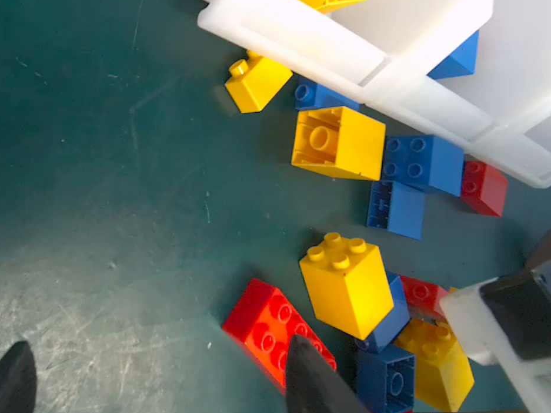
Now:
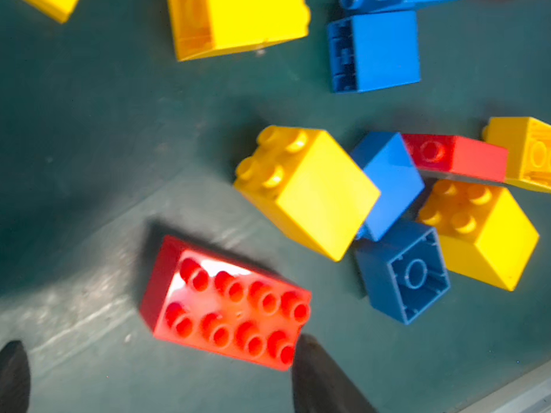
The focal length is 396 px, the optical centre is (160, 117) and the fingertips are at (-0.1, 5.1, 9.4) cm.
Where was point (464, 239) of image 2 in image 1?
[433, 361]
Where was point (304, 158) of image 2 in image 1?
[364, 258]
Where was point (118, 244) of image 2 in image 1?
[222, 272]
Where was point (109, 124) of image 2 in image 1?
[244, 186]
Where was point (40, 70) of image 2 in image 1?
[220, 134]
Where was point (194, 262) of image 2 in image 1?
[282, 299]
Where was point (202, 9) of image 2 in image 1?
[327, 141]
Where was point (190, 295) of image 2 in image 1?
[274, 322]
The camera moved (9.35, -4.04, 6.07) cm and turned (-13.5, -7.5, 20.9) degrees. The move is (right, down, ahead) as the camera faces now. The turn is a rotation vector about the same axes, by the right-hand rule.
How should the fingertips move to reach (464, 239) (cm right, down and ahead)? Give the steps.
Match in image 1: (433, 361)
Lens distortion: small, but non-square pixels can throw off triangulation
Depth by eye ≈ 18.4 cm
Right of the camera ≈ 14.2 cm
Down from the camera ≈ 5.3 cm
From the fingertips = (right, down, depth) - fingertips = (14.2, 5.3, 18.4) - (-0.1, 5.1, 9.4) = (14.3, 0.2, 9.0) cm
If I closed now, would that point be between the fingertips? no
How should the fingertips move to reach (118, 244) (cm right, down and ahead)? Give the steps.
Match in image 1: (222, 272)
Lens distortion: small
With the camera's turn undone = (222, 272) rotated by (13.5, 7.5, -20.9) degrees = (305, 137)
Disparity in x = 305 - 118 = 187 px
Pixels from centre = 305 - 160 = 145 px
Depth = (focal length · move right - pixels from centre · move ahead) / disparity = (396 · 9.35 - 145 · 6.07) / 187 = (3702.6 - 880.15) / 187 = 2822.45 / 187 = 15.1 cm
Right of the camera ≈ -1.6 cm
Down from the camera ≈ 4.5 cm
From the fingertips = (right, down, depth) - fingertips = (-1.6, 4.5, 15.1) - (-0.1, 5.1, 9.4) = (-1.5, -0.6, 5.7) cm
If I closed now, would that point be between the fingertips? no
